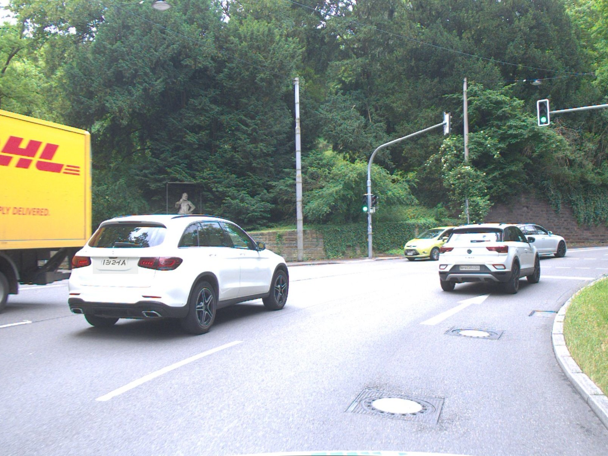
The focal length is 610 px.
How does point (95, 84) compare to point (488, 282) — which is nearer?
point (488, 282)

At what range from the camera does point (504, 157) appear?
37.1m

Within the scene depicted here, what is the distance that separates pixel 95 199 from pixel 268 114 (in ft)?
75.8

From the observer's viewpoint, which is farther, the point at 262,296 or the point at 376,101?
the point at 376,101

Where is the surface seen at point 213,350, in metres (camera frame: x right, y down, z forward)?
(-1.11, 1.43, 7.59)

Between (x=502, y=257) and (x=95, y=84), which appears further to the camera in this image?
(x=95, y=84)

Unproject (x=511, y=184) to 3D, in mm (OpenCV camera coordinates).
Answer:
(13106, -2615, 38299)

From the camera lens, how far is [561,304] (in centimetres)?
1199

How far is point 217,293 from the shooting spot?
360 inches

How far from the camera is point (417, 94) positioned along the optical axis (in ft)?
128

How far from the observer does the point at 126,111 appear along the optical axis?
31.7 m

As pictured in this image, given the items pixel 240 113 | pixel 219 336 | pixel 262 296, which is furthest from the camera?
pixel 240 113

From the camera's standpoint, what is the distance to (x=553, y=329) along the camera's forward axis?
9378 mm

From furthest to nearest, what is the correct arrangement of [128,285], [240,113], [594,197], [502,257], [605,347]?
[594,197] → [240,113] → [502,257] → [128,285] → [605,347]

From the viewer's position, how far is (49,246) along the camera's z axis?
37.3 feet

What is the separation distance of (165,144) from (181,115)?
6.00ft

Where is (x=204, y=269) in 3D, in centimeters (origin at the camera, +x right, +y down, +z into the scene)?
(-140, 56, 870)

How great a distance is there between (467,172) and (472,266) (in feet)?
77.4

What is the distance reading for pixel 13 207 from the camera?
1056 centimetres

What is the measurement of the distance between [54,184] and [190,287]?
15.5 feet

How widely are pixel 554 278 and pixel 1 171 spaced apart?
1392 centimetres

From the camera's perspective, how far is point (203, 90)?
35.0m

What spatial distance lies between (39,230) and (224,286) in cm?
404
